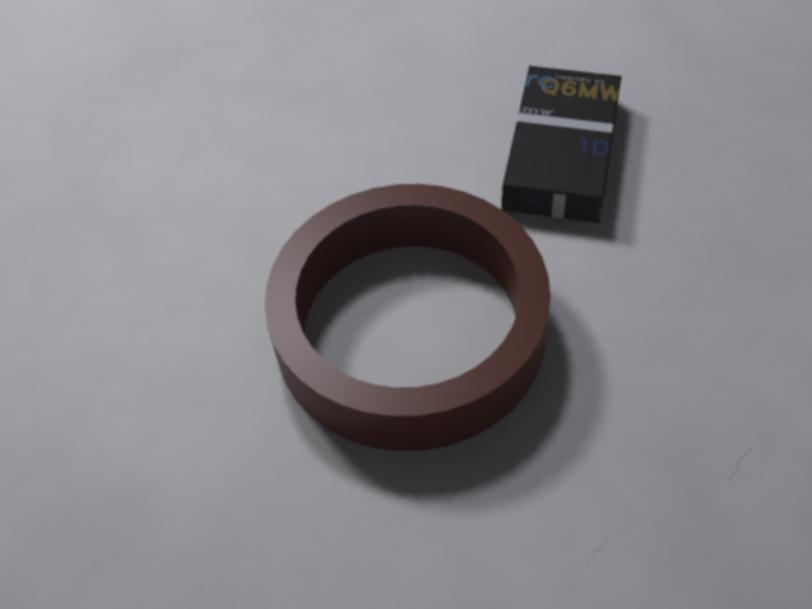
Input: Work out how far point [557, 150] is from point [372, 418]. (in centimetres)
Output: 14
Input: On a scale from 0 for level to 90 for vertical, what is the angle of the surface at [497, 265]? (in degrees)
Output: 90
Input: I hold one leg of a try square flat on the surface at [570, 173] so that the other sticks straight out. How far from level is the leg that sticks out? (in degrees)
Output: 90
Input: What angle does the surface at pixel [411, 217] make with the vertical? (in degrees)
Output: 0
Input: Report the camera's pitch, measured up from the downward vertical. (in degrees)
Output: 35
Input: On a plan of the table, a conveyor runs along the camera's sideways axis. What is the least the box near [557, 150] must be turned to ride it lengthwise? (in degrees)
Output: 77
